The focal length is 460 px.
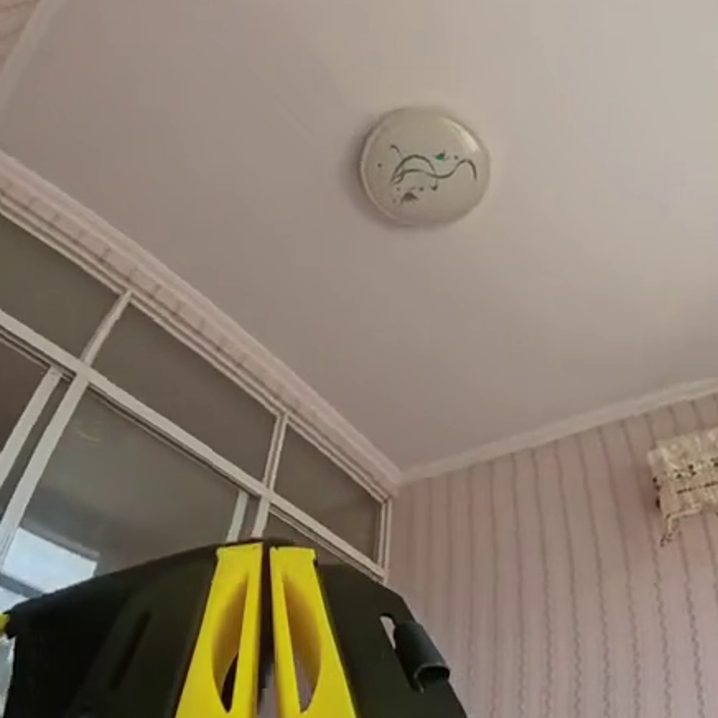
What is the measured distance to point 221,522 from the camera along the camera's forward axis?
1.910 metres

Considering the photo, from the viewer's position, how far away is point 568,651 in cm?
165.0

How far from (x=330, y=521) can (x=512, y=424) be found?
3.743ft

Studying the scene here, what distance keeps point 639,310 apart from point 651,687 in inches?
60.78

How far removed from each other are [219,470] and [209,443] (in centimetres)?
13.0

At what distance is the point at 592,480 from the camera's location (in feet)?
7.053

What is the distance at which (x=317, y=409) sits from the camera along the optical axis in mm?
2441

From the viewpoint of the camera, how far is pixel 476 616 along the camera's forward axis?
2.011 metres

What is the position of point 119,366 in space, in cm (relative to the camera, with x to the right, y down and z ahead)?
(-95.6, -2.1, 174.6)

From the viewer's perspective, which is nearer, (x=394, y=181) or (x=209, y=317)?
(x=394, y=181)

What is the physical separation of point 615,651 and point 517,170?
73.87 inches

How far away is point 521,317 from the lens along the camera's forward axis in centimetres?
204.2

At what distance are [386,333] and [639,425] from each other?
1339 mm

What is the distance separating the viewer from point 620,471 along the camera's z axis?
2.076m

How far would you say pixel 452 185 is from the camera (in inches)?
64.85

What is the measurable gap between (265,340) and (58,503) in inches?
47.14

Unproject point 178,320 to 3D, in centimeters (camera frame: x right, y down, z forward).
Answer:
(-77.2, -20.3, 198.1)

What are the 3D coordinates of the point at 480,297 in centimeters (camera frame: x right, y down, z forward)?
(50.4, -27.5, 199.6)

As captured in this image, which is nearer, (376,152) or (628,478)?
(376,152)

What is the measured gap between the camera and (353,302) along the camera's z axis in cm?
205.8

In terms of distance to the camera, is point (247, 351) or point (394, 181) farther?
point (247, 351)
